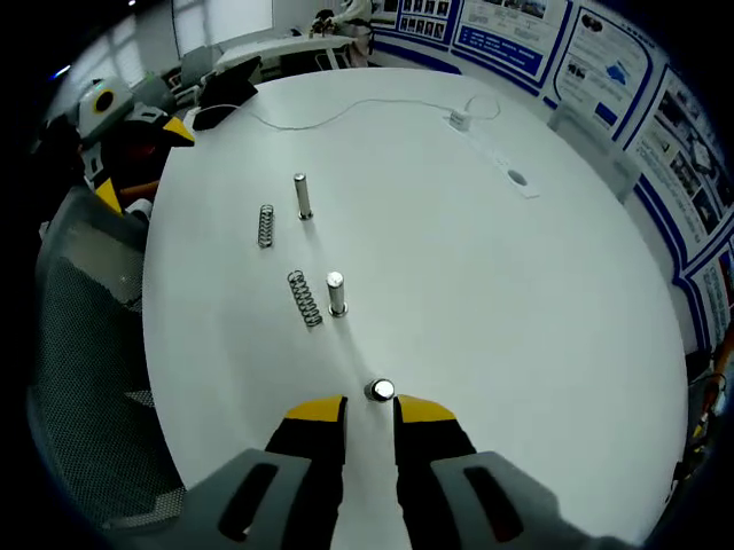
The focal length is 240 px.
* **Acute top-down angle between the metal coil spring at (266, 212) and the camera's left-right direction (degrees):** 82
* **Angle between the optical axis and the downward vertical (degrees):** 28
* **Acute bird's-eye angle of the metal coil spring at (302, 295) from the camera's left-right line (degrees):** 63
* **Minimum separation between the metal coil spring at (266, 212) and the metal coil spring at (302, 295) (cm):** 4.2
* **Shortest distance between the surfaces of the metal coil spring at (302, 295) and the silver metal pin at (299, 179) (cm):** 6.6
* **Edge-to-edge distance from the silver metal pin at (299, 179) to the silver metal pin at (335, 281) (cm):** 10.4
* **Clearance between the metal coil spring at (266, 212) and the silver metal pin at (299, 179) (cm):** 2.9
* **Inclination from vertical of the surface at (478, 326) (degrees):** 90
